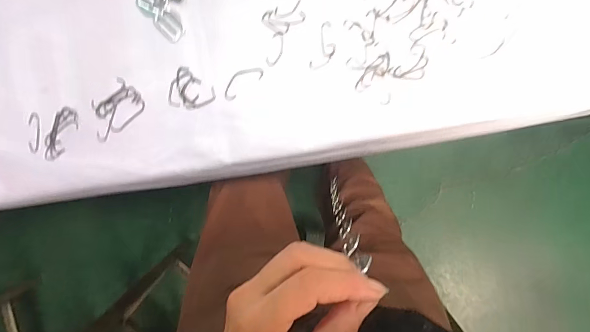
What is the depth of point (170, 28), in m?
0.359
